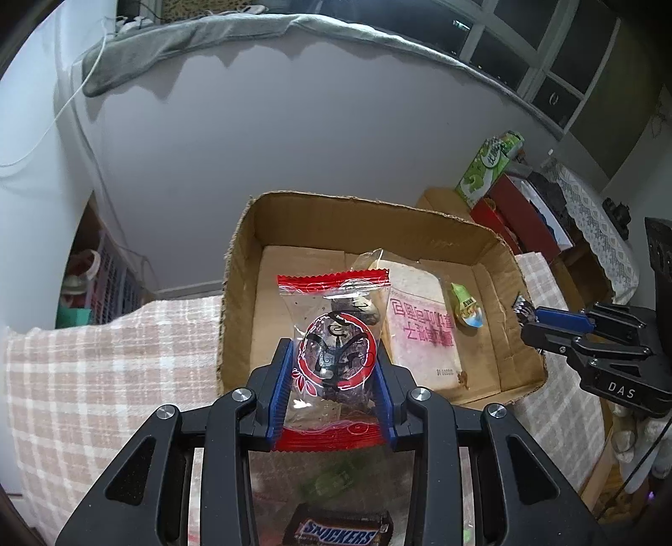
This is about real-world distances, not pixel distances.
The spot at (195, 295) lies at a distance from the spot at (429, 318) of about 917 mm.
Comparing how far the spot at (195, 295) and the spot at (429, 318) are from the camera, the farther is the spot at (195, 295).
In this photo, of the spot at (285, 383) and the spot at (208, 119), the one closer to the camera is the spot at (285, 383).
The spot at (415, 77) lies at roughly 425 mm from the camera.
Between the spot at (164, 245) and the spot at (146, 310), the one lying at greater depth is the spot at (164, 245).
Measured in 3D, the distance from the spot at (285, 383) to the spot at (146, 310) is 172 mm.
Going straight from the spot at (415, 77) to the spot at (164, 245) covers 785 mm.
